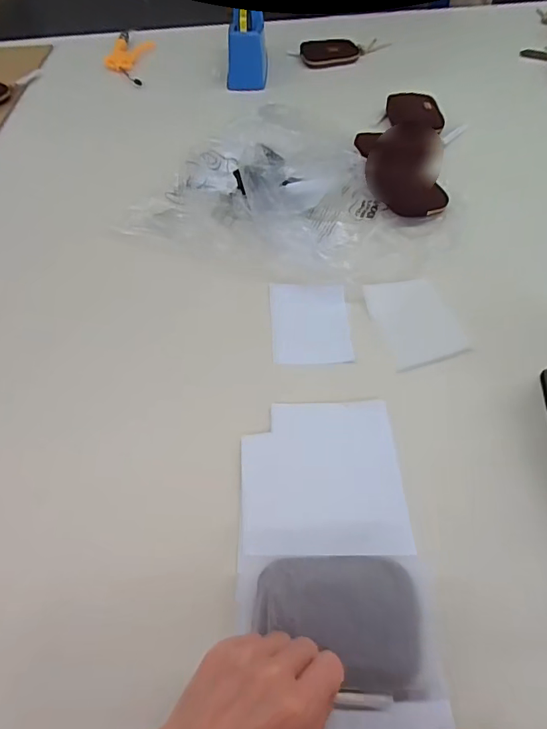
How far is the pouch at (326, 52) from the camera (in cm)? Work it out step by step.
Edge pixels: (299, 55), (361, 50)
Physical size ≈ 12.8 cm
Size in pixels = sqrt((361 - 299)^2 + (55 - 50)^2) = 62 px
Focal length ≈ 470 px
Depth = focal length * physical size / size in pixels = 470 * 12.8 / 62 = 97.0 cm
